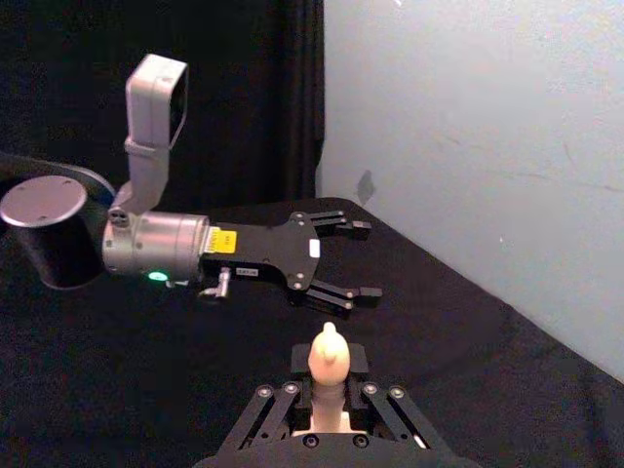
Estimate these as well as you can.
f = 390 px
### Verify: point (158, 117) has smaller depth from the camera than point (30, 421).
yes

### How far apart are point (158, 117) and point (468, 129) in real space, point to point? Use metres.
about 0.432 metres

### What's the z-distance of point (175, 109) from the camera? Use metres.
about 0.226 metres

### Checking: how far is point (468, 129) from my camera right now? Use metres.
about 0.516 metres

